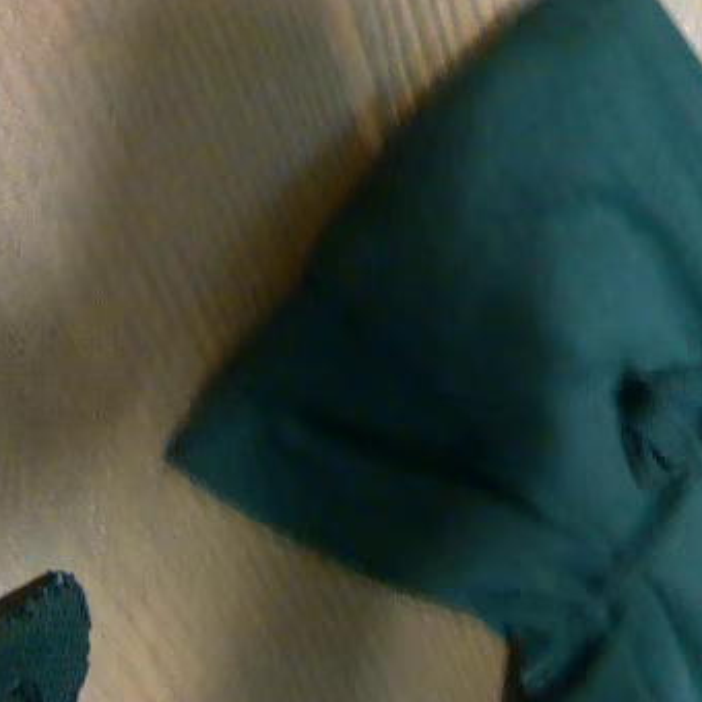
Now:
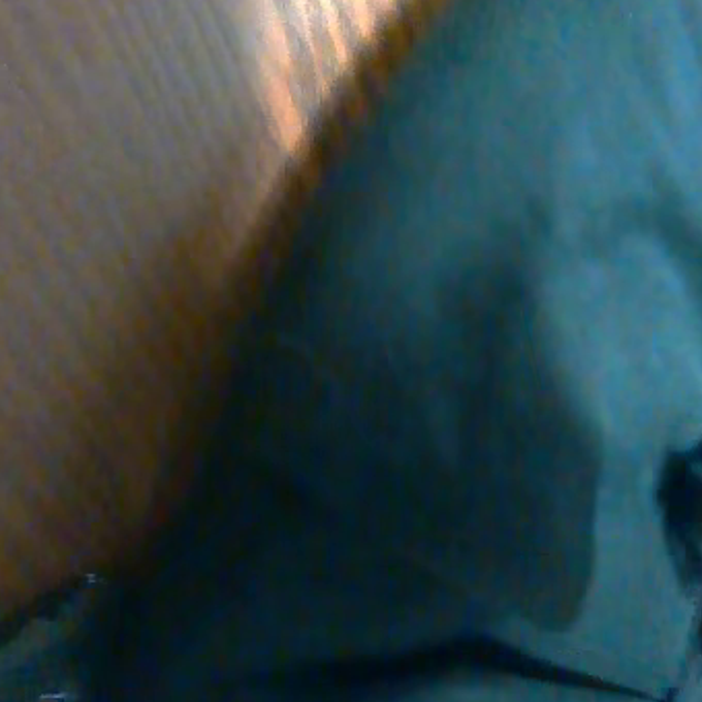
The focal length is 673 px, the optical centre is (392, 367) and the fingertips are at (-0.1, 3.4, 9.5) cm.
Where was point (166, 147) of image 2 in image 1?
[295, 134]
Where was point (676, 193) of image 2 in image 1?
[632, 185]
